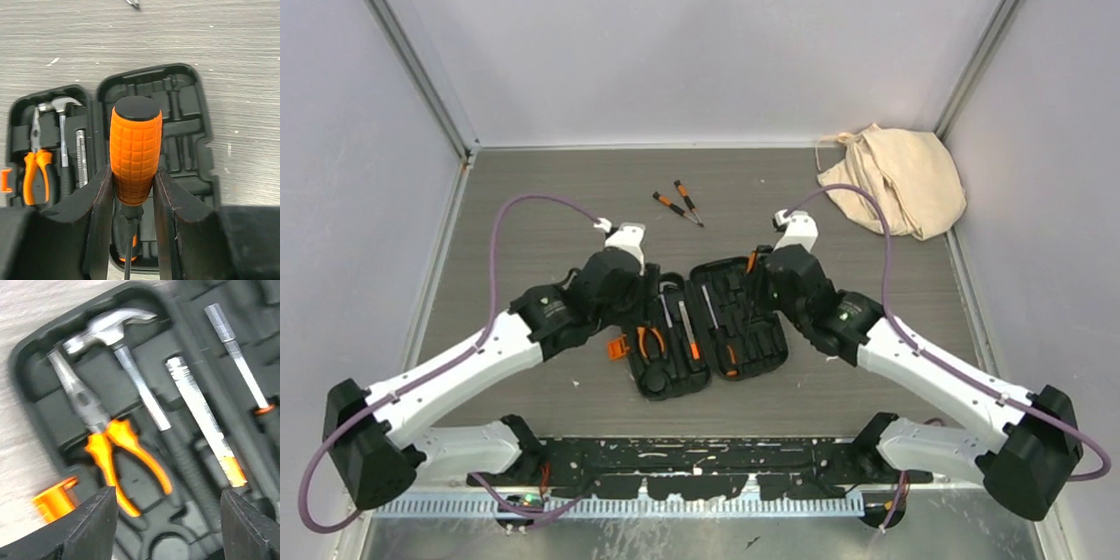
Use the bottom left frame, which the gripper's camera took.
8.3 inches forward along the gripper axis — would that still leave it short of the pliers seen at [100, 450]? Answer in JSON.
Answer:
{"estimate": false}
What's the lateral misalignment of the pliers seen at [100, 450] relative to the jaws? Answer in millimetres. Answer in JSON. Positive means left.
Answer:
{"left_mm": 57}
